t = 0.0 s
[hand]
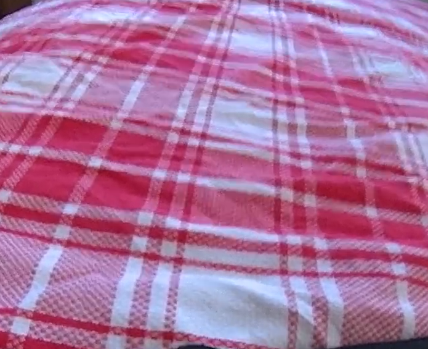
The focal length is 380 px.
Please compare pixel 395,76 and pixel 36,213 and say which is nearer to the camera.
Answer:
pixel 36,213
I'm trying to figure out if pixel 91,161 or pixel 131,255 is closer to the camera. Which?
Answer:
pixel 131,255
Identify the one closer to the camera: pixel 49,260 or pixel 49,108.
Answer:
pixel 49,260
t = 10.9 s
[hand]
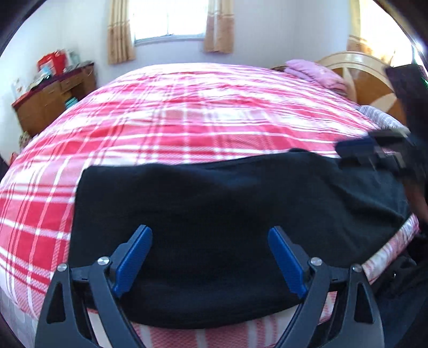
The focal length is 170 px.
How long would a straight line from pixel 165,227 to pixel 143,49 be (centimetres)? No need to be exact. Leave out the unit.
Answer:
244
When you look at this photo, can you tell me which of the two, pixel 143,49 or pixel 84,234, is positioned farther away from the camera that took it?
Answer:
pixel 143,49
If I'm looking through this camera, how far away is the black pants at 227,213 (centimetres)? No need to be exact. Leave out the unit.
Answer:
13
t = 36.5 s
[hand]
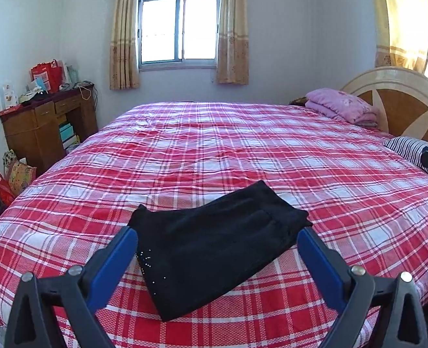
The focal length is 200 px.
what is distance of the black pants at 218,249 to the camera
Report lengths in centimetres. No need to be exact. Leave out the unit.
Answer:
30
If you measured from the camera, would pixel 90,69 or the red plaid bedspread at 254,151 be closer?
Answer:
red plaid bedspread at 254,151
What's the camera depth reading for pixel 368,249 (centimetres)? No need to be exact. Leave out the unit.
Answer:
28
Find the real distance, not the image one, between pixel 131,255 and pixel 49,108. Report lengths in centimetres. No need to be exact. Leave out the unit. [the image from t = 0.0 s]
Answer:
14
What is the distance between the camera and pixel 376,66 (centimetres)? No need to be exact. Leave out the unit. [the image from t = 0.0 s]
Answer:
40
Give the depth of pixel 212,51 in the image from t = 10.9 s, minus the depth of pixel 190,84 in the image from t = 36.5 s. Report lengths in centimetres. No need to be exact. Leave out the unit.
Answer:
-58
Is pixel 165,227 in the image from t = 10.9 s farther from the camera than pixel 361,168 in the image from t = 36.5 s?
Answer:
No.
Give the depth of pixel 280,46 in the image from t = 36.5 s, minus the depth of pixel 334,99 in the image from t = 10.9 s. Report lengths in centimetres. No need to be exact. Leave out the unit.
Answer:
130
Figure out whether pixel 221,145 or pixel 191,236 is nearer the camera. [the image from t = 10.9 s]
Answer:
pixel 191,236
